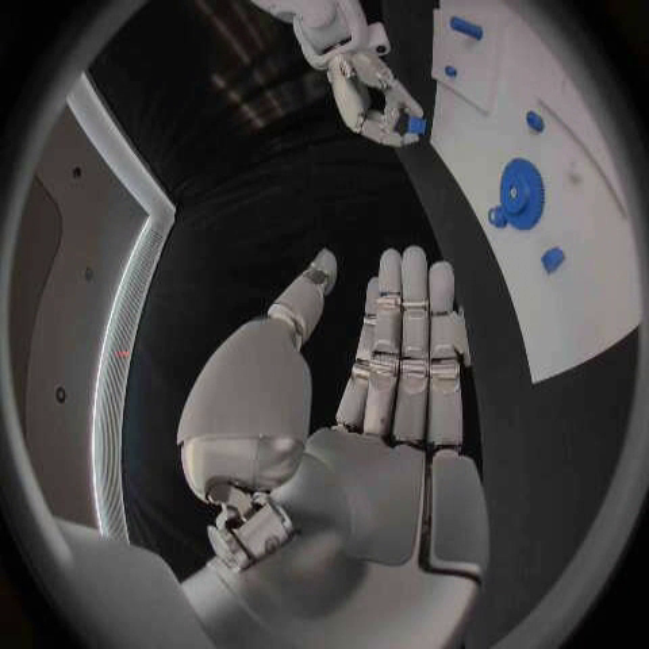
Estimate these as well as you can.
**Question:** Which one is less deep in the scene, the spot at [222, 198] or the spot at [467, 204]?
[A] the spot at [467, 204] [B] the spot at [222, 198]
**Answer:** [A]

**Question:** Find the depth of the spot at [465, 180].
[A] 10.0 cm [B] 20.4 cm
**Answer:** [B]

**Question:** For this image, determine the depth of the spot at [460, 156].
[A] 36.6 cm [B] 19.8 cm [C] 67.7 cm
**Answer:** [B]

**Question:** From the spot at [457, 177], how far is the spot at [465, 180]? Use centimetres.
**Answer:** 2.6 cm

